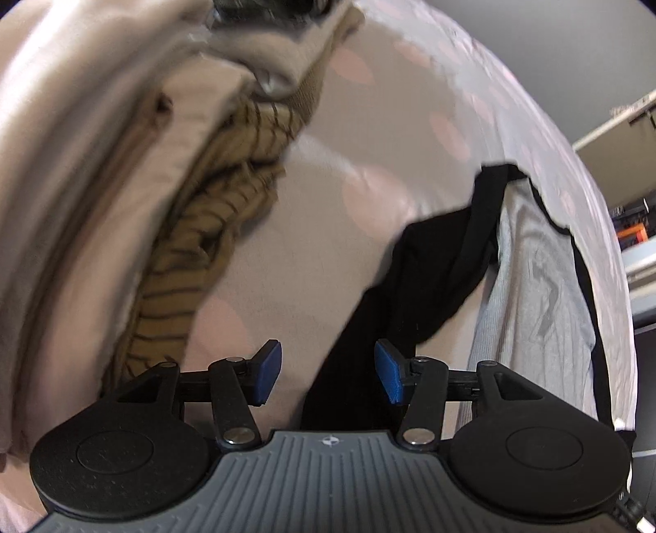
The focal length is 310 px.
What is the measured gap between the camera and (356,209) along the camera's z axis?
226 mm

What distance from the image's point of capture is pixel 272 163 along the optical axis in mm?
182

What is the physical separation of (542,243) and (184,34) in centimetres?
46.8

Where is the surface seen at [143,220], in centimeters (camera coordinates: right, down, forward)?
(-7.4, -2.1, 10.5)

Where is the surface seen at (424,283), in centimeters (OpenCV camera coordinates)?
(7.3, 0.7, 22.5)

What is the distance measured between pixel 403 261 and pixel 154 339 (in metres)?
0.171

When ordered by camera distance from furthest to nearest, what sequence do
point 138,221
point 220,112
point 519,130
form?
1. point 519,130
2. point 220,112
3. point 138,221

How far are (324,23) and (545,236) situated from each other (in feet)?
1.316

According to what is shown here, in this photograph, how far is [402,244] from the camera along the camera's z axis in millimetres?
222

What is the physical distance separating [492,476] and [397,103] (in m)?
0.343

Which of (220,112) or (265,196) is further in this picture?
(265,196)

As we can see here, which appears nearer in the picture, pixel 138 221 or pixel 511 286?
pixel 138 221

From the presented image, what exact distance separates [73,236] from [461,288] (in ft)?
0.870

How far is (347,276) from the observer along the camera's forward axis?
0.207 m

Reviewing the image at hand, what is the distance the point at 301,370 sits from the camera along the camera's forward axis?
0.176 metres

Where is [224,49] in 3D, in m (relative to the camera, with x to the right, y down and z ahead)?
(-0.067, -0.144, 0.148)

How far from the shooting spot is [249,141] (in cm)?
15.3

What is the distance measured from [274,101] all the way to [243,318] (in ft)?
0.503

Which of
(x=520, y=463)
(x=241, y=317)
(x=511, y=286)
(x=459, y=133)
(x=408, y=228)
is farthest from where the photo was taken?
(x=459, y=133)

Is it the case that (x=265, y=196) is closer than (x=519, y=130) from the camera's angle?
Yes

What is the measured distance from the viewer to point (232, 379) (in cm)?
8.4

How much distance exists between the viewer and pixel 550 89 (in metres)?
1.105

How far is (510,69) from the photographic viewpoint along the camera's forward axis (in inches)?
44.66
